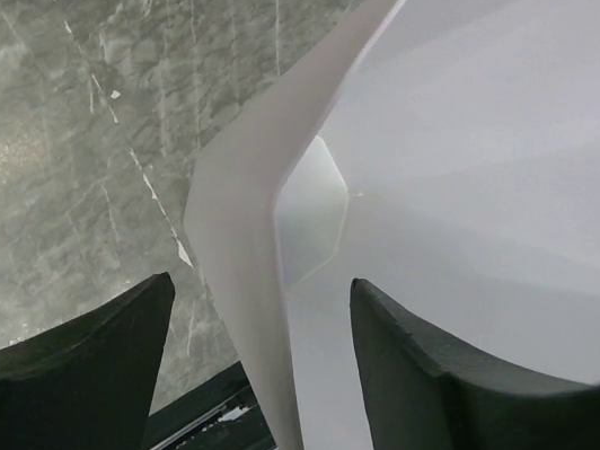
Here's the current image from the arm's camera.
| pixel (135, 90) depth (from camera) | 34.5 centimeters |
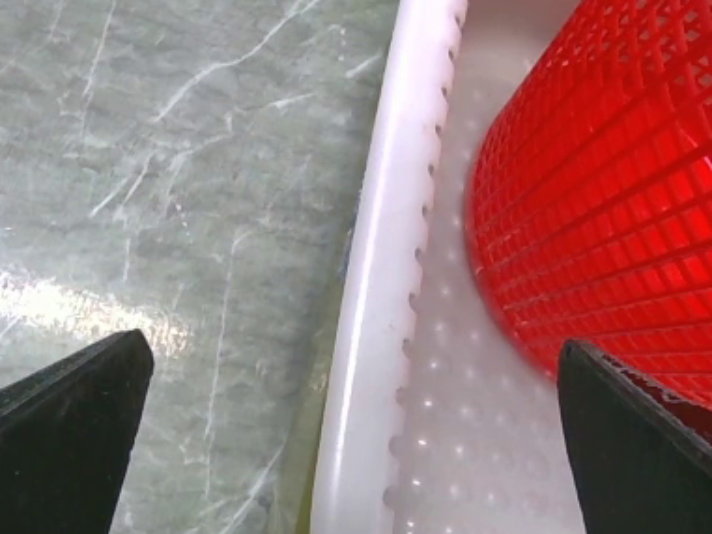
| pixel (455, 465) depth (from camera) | 32.9 centimeters |
